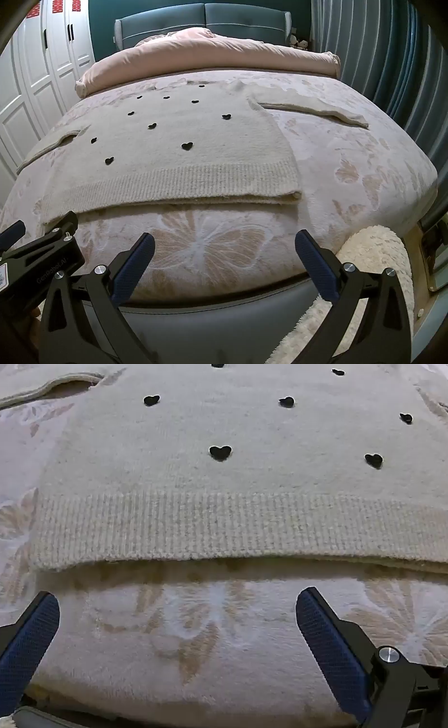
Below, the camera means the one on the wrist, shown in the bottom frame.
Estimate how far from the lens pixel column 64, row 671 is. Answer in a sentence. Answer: Pixel column 64, row 671 appears at a camera distance of 16.7 cm.
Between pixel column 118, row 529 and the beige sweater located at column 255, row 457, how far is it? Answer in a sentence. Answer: A straight line from the beige sweater located at column 255, row 457 to pixel column 118, row 529 would be 14.2 cm long.
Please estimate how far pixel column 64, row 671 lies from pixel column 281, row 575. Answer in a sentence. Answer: The vector from pixel column 64, row 671 to pixel column 281, row 575 has a length of 16.3 cm.
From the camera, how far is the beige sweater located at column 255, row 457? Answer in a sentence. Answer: From where the picture was taken, the beige sweater located at column 255, row 457 is about 27.2 cm away.
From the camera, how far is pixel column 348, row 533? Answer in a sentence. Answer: From the viewpoint of this photo, pixel column 348, row 533 is 22.4 cm away.
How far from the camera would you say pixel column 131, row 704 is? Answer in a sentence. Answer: The image puts pixel column 131, row 704 at a depth of 17.2 cm.
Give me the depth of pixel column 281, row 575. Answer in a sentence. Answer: The camera is separated from pixel column 281, row 575 by 20.9 cm.
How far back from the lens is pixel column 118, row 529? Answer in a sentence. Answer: The range from the camera to pixel column 118, row 529 is 22.2 cm.
